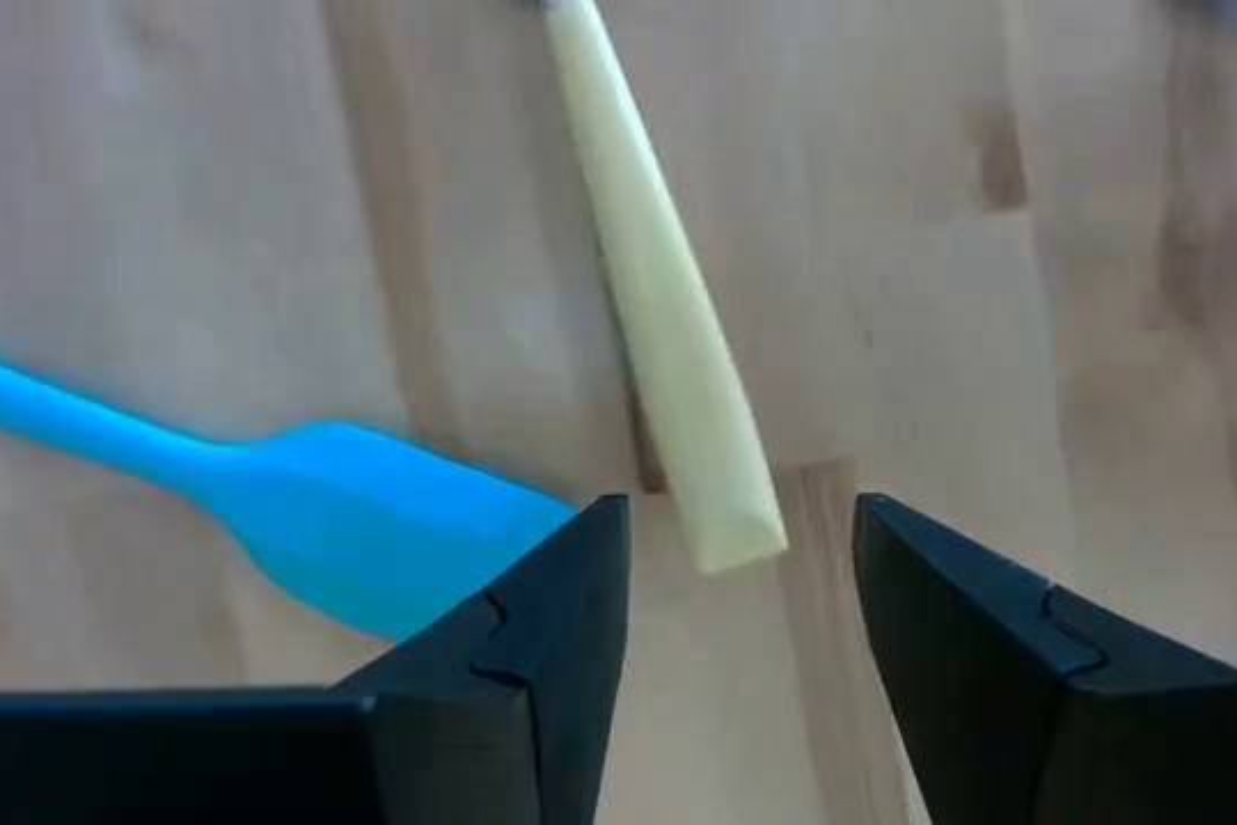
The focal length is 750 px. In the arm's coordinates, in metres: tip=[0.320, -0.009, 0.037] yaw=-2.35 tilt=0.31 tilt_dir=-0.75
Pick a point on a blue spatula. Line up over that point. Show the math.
Blue spatula: at (381, 528)
Going straight down, the gripper lands at: (745, 498)
Gap right in the picture ~ -0.071 m
Gap up in the picture ~ -0.007 m
Picture right, in the arm's axes = (cos(yaw), sin(yaw)) = (cos(-2.35), sin(-2.35)) = (-0.703, -0.711)
Picture up, in the arm's axes = (-sin(yaw), cos(yaw)) = (0.711, -0.703)
Move = gap right * picture right + gap up * picture up = -0.071 * (-0.703, -0.711) + (-0.007) * (0.711, -0.703) = (0.045, 0.055) m
Goal = tip + move = (0.320, -0.009) + (0.045, 0.055) = (0.365, 0.046) m
Distance to move = sqrt(0.045**2 + 0.055**2) = 0.071 m
Already lined up (within 0.02 m)? 0.071 >= 0.02, so no
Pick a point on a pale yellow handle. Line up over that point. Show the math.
Pale yellow handle: at (692, 393)
Going straight down, the gripper lands at: (745, 498)
Gap right in the picture ~ -0.010 m
Gap up in the picture ~ 0.020 m
Picture right, in the arm's axes = (cos(yaw), sin(yaw)) = (cos(-2.35), sin(-2.35)) = (-0.703, -0.711)
Picture up, in the arm's axes = (-sin(yaw), cos(yaw)) = (0.711, -0.703)
Move = gap right * picture right + gap up * picture up = -0.010 * (-0.703, -0.711) + 0.020 * (0.711, -0.703) = (0.021, -0.007) m
Goal = tip + move = (0.320, -0.009) + (0.021, -0.007) = (0.341, -0.016) m
Distance to move = sqrt(0.021**2 + (-0.007)**2) = 0.022 m
Already lined up (within 0.02 m)? 0.022 >= 0.02, so no
